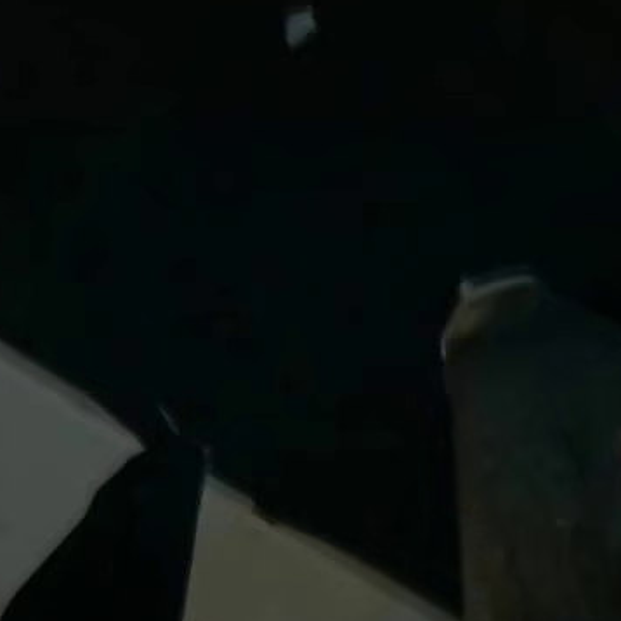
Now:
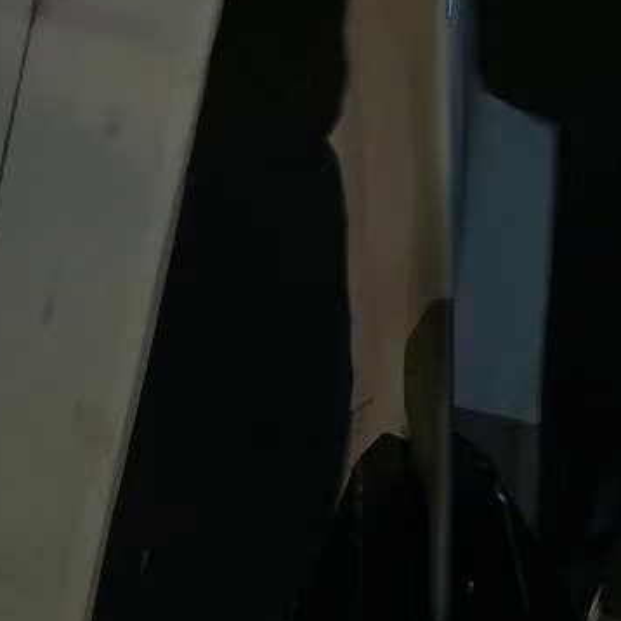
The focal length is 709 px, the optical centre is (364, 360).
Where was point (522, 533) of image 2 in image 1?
on the gripper
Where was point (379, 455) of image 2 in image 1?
on the gripper
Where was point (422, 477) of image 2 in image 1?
on the gripper
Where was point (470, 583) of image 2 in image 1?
on the gripper
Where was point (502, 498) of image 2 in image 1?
on the gripper
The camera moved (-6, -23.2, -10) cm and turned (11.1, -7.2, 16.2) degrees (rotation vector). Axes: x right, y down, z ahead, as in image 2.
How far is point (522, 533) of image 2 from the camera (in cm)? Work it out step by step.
In image 1: it moves with the camera, so can't triangulate
Depth by eye ≈ 7.8 cm
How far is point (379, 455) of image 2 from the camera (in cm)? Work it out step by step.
In image 1: it moves with the camera, so can't triangulate
Depth by eye ≈ 9.1 cm
